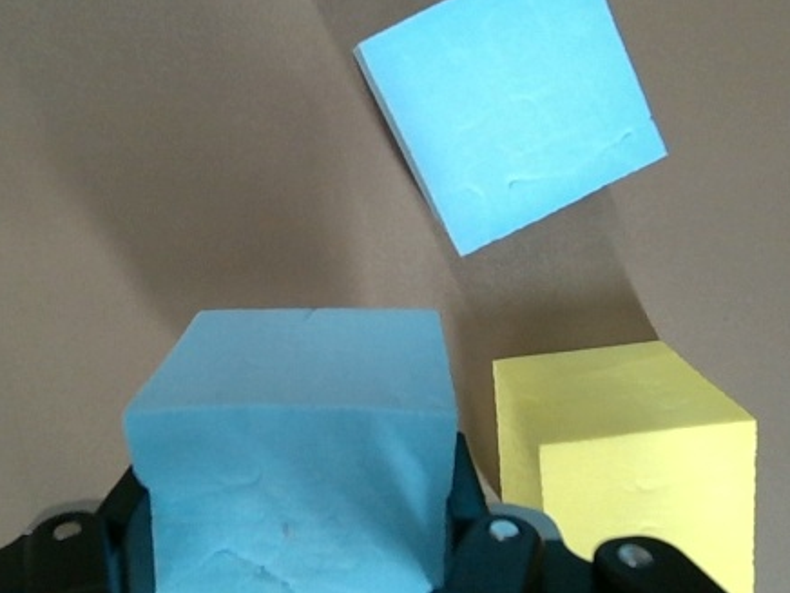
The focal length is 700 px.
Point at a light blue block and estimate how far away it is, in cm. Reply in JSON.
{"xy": [510, 95], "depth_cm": 17.6}
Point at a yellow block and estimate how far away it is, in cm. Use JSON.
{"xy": [622, 443], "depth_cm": 19.6}
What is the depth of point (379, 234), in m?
0.243
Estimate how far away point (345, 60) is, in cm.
23.0
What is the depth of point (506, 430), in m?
0.244
